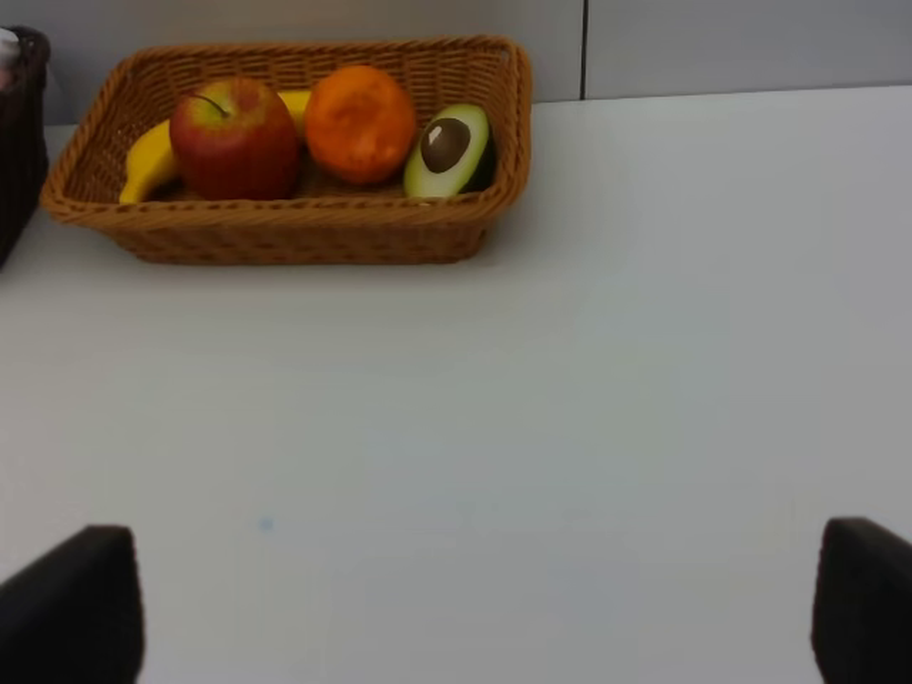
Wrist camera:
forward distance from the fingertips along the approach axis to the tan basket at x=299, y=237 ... 41 centimetres
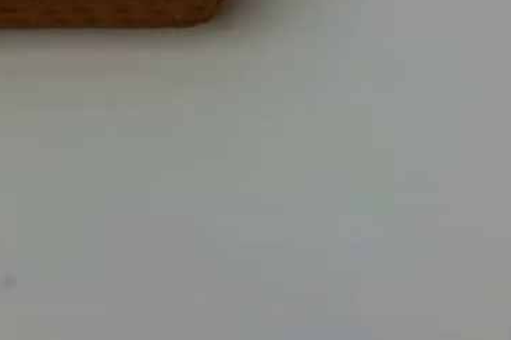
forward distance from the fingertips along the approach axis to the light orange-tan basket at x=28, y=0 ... 41 centimetres
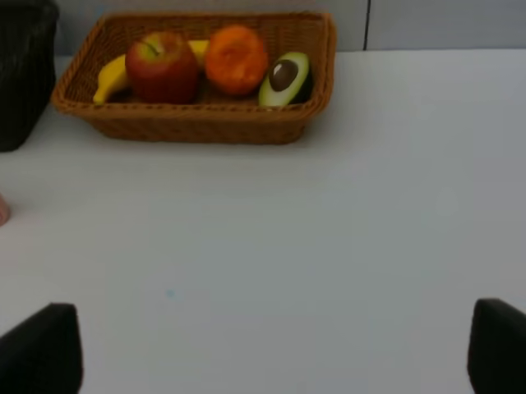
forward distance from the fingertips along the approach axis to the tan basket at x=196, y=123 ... 41 centimetres
